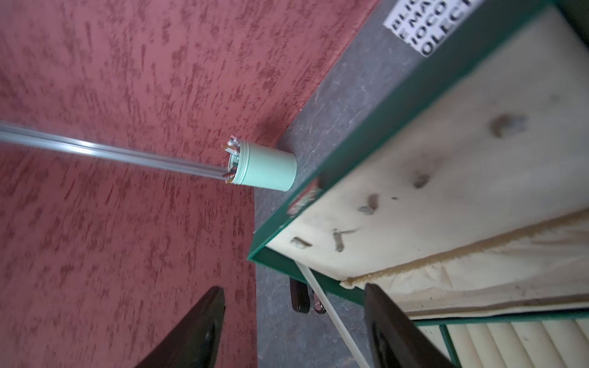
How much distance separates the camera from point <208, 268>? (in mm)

672 millimetres

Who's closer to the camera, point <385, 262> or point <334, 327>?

Point <385, 262>

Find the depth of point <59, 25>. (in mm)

384 millimetres

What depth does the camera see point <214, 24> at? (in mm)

413 millimetres

